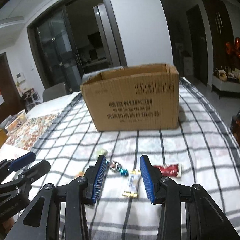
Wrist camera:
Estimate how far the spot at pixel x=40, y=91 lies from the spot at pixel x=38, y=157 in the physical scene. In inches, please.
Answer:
83.3 inches.
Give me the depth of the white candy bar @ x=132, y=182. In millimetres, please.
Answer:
183 millimetres.
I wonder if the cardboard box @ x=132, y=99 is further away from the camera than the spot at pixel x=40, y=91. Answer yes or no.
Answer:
No.
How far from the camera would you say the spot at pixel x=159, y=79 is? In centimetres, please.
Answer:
21.0 centimetres.
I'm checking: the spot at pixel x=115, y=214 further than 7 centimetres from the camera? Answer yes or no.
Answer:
Yes.
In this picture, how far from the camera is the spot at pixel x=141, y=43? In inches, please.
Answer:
44.5 inches.
